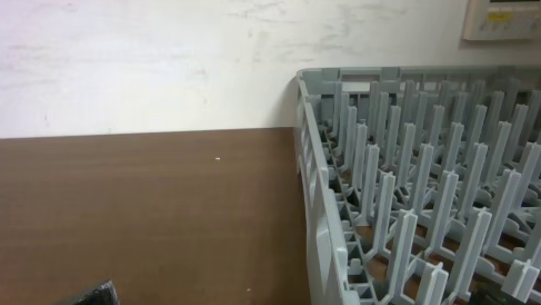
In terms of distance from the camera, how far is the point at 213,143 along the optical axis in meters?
0.584

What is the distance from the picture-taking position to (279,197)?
0.440 metres

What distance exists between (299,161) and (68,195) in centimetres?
29.7

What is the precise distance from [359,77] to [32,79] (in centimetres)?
51.3

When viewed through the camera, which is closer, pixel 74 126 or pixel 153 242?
pixel 153 242

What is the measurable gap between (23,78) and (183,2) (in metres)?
0.282

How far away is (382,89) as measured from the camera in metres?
0.576

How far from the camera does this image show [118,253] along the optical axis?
0.362 metres

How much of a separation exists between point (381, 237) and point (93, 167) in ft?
1.344

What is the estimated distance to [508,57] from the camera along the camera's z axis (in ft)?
1.938

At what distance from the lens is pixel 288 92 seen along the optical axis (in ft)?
1.972

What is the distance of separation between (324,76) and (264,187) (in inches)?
8.49

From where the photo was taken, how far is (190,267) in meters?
0.340

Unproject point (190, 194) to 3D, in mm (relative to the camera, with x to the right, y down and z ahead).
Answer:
(-99, 52, 453)

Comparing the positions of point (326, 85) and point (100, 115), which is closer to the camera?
point (326, 85)

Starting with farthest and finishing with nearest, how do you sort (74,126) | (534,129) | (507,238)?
(74,126)
(534,129)
(507,238)

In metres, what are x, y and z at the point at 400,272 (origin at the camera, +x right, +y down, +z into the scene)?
(0.102, 0.093, 0.273)

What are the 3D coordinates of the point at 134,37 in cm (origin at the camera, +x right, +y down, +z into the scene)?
(-20.3, -17.2, 55.7)

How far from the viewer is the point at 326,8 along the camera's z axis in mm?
544

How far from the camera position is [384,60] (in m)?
0.581

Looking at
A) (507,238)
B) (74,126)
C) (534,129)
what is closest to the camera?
(507,238)

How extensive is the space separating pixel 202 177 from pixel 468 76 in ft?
1.432

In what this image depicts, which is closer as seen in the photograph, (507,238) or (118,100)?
(507,238)
